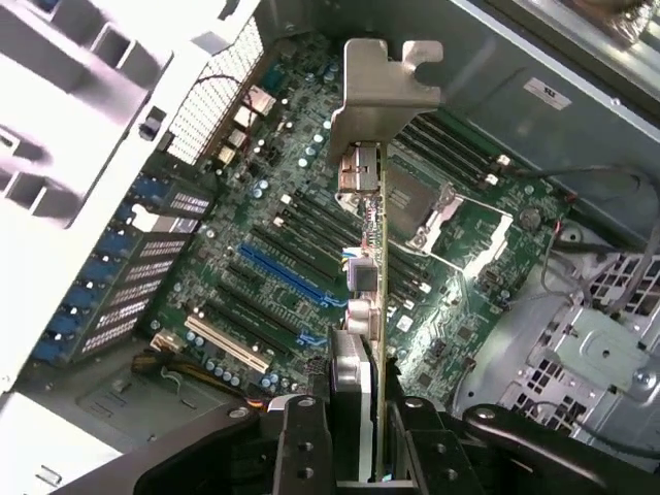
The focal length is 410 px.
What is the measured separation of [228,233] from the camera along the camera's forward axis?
375mm

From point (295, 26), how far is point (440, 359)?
0.313m

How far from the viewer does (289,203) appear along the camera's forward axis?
1.183 feet

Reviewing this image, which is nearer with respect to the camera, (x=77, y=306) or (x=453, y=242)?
(x=77, y=306)

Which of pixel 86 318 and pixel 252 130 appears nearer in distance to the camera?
pixel 86 318

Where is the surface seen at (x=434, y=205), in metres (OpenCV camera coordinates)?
(0.098, -0.043, 0.375)

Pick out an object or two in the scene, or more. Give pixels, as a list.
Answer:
- gpu [369, 249]

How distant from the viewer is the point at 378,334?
13.5cm

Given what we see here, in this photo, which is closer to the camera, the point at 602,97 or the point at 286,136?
the point at 602,97

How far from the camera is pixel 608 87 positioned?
0.233 metres

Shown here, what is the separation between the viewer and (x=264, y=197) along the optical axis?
1.228 ft

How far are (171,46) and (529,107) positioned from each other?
12.79 inches

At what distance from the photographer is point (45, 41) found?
12.88 inches

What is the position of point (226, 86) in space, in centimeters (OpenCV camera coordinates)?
(-7.7, -12.5, 30.4)

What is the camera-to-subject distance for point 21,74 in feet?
1.244

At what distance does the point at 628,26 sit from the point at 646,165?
94 millimetres

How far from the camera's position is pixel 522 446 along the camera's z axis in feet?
0.294

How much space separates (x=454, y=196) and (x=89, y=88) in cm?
35.8
